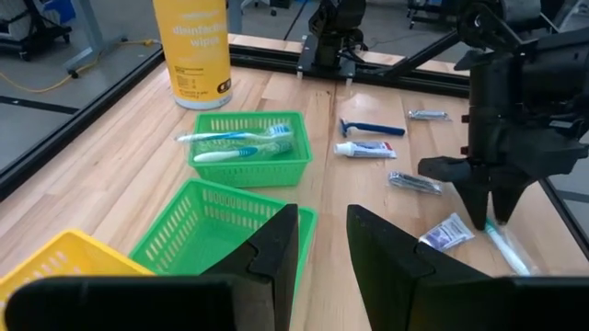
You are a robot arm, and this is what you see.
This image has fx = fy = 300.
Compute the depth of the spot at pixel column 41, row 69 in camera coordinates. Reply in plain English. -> Around 2220 millimeters.
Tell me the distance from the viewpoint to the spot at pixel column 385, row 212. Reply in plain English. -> About 393 millimeters.
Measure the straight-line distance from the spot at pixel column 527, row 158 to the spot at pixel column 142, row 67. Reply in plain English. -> approx 659 millimeters
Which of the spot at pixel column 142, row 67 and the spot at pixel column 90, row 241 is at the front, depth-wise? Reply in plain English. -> The spot at pixel column 90, row 241 sits closer.
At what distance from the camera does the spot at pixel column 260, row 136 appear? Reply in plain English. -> It's 410 millimeters away.
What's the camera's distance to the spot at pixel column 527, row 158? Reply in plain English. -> The spot at pixel column 527, row 158 sits about 308 millimeters away.
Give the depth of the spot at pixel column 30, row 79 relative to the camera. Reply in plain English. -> The spot at pixel column 30, row 79 sits about 2105 millimeters away.
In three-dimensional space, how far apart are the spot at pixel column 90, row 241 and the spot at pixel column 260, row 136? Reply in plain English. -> Close to 227 millimeters.
